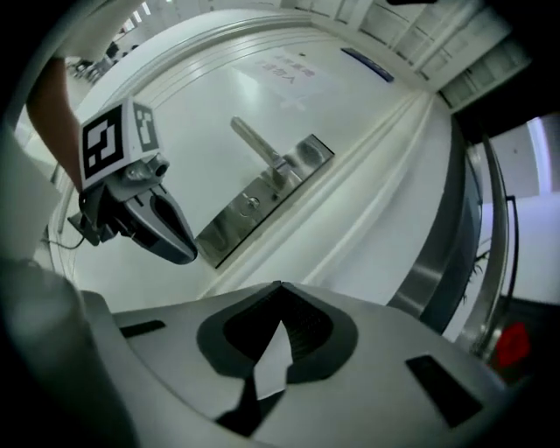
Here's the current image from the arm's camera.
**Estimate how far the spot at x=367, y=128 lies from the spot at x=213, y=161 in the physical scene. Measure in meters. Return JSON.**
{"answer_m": 0.381}

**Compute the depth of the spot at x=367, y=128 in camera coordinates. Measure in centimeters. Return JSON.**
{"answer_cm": 26.7}

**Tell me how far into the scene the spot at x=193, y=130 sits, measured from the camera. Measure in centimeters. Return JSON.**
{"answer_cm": 24.0}

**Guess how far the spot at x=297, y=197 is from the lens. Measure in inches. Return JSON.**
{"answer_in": 9.1}

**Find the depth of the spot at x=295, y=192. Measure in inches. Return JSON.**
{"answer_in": 9.1}

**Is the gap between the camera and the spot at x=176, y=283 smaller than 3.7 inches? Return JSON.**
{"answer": false}

